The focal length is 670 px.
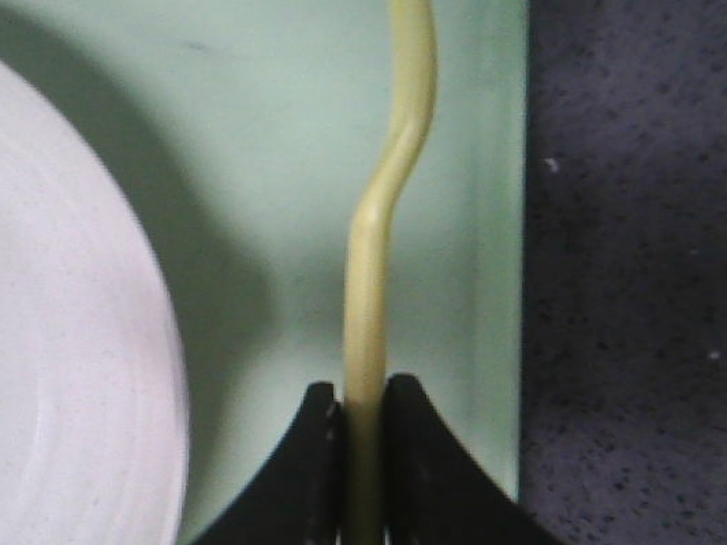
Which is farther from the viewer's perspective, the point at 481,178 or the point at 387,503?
the point at 481,178

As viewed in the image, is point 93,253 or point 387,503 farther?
point 93,253

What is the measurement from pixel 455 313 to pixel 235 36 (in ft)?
0.30

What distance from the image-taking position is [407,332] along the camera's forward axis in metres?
0.17

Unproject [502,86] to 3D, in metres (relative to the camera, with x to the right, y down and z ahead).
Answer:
(0.034, -0.046, 0.165)

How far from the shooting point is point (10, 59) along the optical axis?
0.17 meters

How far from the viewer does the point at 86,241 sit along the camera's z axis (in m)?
0.17

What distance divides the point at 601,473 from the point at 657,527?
20mm

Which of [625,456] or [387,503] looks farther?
[625,456]

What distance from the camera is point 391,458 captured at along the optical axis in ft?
0.31

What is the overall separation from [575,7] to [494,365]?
3.69 inches

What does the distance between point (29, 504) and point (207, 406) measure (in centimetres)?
5.1

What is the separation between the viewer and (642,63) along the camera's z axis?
17.2 cm

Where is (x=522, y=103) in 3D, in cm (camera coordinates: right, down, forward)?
(3.8, -4.1, 16.1)

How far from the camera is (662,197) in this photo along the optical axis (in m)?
0.17

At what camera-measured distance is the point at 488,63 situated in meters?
0.17

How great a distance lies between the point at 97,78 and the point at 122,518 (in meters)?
0.11

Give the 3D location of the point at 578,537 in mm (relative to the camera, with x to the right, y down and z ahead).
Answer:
(56, 68, 178)

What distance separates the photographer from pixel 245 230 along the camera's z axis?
17.3 cm

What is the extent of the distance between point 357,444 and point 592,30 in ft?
0.42

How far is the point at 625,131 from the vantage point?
0.567 ft
